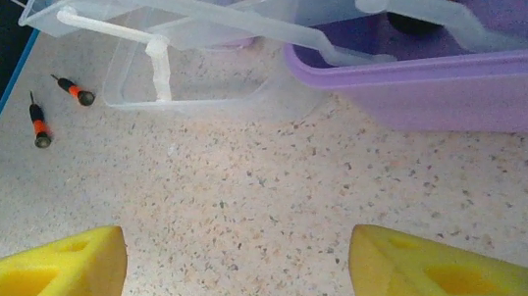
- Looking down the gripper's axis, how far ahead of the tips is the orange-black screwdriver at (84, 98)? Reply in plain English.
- Along the tool axis, the orange-black screwdriver at (84, 98) sits beyond the tool tip by 11.9 inches.
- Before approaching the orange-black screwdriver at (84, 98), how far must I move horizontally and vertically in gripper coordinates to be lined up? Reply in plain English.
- To center the orange-black screwdriver at (84, 98) on the tool axis, the gripper moves 6.3 inches to the left and 4.1 inches down.
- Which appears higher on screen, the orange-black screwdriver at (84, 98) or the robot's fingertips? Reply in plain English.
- In the image, the orange-black screwdriver at (84, 98) appears higher than the robot's fingertips.
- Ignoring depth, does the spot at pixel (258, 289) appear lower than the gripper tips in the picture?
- Yes.
